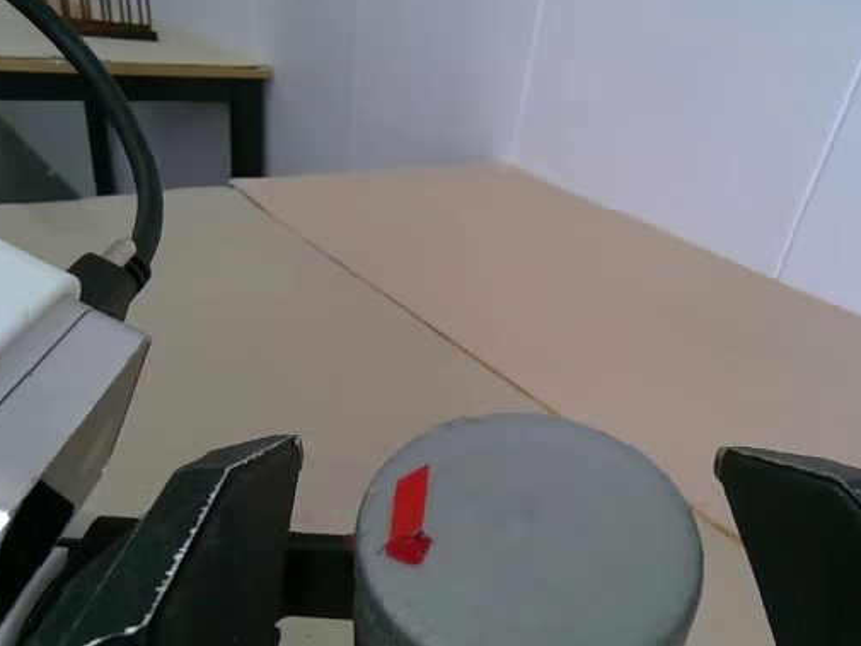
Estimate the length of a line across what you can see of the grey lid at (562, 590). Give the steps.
Physical size ≈ 4.2 cm
Edges: (357, 549), (693, 617)
Size in the image = √((693 − 357)² + (617 − 549)²) = 343 px
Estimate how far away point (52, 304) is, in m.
0.11
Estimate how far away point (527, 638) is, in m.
0.07
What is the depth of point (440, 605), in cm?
6.9
